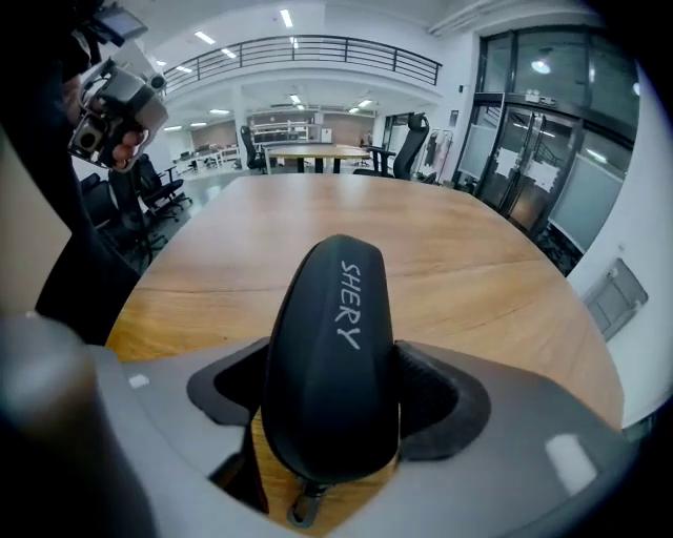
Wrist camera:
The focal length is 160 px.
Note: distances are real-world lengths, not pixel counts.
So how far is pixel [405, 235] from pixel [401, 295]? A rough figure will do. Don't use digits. Eleven centimetres.
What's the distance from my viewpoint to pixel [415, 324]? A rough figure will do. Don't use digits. Twelve centimetres.
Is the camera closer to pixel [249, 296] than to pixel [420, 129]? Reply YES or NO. YES.
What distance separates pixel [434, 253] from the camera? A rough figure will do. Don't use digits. Nineteen centimetres.
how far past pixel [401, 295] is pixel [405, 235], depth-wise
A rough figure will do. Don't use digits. Eight centimetres.
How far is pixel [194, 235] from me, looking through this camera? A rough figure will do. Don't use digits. Twenty-one centimetres.
